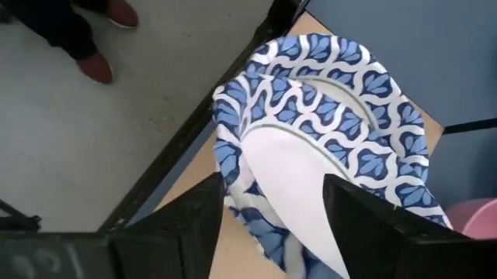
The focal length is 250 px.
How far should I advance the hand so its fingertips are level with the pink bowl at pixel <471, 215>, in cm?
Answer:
11.2 centimeters
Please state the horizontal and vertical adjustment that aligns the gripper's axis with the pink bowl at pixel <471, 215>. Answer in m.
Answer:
0.214 meters right and 0.104 meters down
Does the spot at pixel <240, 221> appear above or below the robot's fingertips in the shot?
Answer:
below
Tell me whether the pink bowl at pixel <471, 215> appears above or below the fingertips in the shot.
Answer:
below
